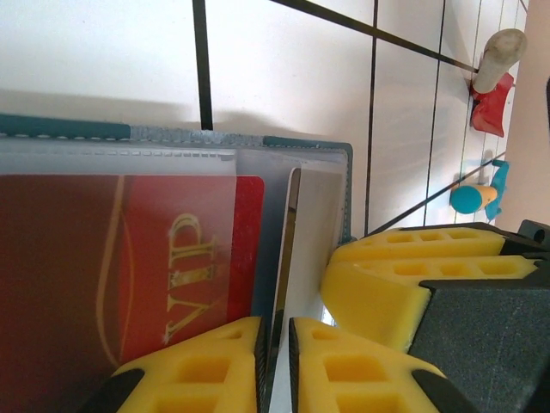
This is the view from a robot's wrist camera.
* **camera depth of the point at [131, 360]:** 6.7 centimetres.
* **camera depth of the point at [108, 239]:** 6.1 centimetres.
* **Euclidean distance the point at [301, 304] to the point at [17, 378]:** 7.4 centimetres.
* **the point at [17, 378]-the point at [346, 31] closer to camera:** The point at [17, 378].
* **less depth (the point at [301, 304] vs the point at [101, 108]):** The point at [101, 108].
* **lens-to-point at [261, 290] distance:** 9.3 centimetres.
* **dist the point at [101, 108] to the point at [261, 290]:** 5.8 centimetres.
